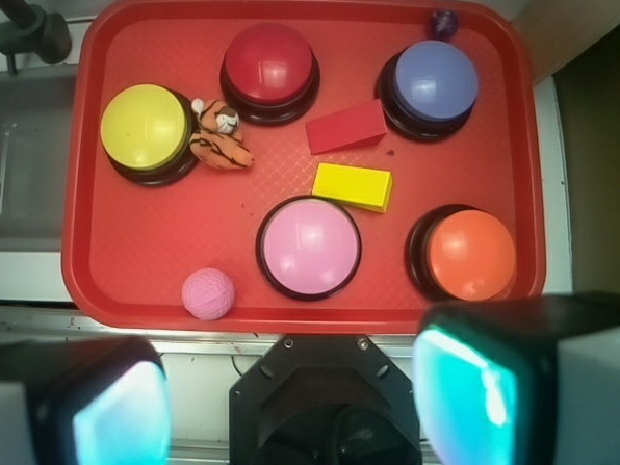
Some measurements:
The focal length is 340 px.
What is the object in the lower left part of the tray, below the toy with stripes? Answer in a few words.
a pink textured ball
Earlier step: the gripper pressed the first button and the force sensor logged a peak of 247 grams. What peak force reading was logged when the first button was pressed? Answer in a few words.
247 grams
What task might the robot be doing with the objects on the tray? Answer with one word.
sorting
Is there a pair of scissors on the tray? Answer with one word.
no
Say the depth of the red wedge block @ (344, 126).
11.5 inches.
